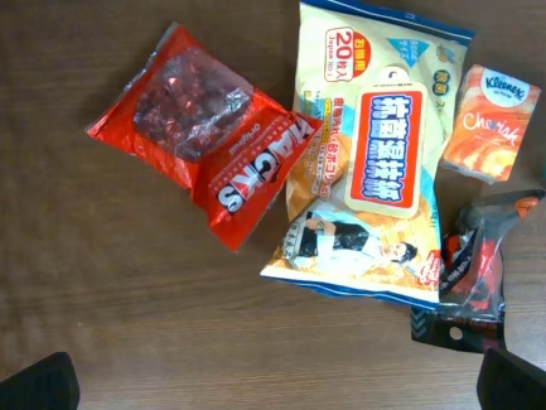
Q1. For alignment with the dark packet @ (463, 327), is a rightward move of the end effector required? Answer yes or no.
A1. yes

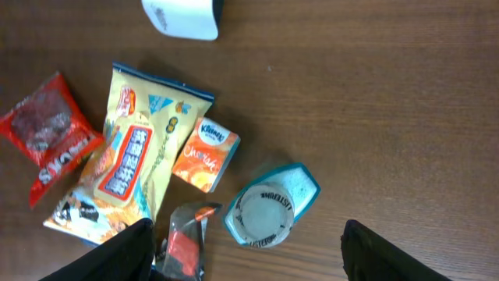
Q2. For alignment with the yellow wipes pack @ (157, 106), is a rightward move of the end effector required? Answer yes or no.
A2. no

